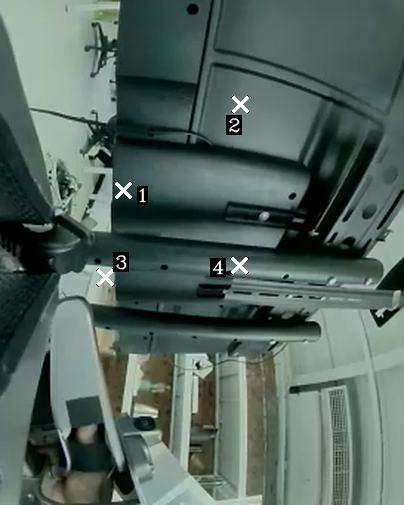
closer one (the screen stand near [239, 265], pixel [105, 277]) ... screen stand near [239, 265]
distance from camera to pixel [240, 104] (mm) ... 271
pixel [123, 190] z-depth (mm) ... 304
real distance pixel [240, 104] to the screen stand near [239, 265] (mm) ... 221
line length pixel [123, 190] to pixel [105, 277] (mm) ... 1771
